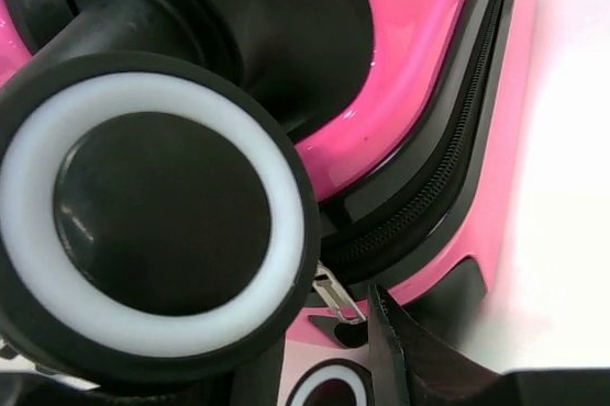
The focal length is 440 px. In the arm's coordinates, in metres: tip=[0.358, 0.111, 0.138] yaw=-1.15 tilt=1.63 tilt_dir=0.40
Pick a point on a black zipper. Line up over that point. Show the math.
Black zipper: pixel (355, 258)
Going straight down, the gripper lands at: (326, 295)
Gap right in the picture ≈ 0.014 m
Gap up in the picture ≈ 0.005 m
Picture right, in the arm's axes = (cos(yaw), sin(yaw)) = (cos(-1.15), sin(-1.15)) = (0.408, -0.913)
Picture up, in the arm's axes = (-sin(yaw), cos(yaw)) = (0.913, 0.408)
Move = gap right × picture right + gap up × picture up = 0.014 × (0.408, -0.913) + 0.005 × (0.913, 0.408) = (0.010, -0.011) m
Goal = tip + move = (0.358, 0.111) + (0.010, -0.011) = (0.368, 0.100) m
Length of the move = √(0.010² + (-0.011)²) = 0.015 m
Lined up before moving (within 0.02 m)? 0.015 < 0.02, so yes
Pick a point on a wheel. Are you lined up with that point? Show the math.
Wheel: pixel (155, 233)
Going straight down, the gripper lands at: (326, 295)
Gap right in the picture ≈ 0.010 m (as if seen from straight overhead; perspective puts the point's pixel left of the landing spot)
Gap up in the picture ≈ -0.041 m (as if seen from straight overhead; perspective puts the point's pixel above the landing spot)
Picture right, in the arm's axes = (cos(yaw), sin(yaw)) = (cos(-1.15), sin(-1.15)) = (0.408, -0.913)
Picture up, in the arm's axes = (-sin(yaw), cos(yaw)) = (0.913, 0.408)
Move = gap right × picture right + gap up × picture up = 0.010 × (0.408, -0.913) + (-0.041) × (0.913, 0.408) = (-0.033, -0.026) m
Goal = tip + move = (0.358, 0.111) + (-0.033, -0.026) = (0.325, 0.085) m
Length of the move = √((-0.033)² + (-0.026)²) = 0.042 m
Lined up (within 0.02 m)? 0.042 ≥ 0.02, so no
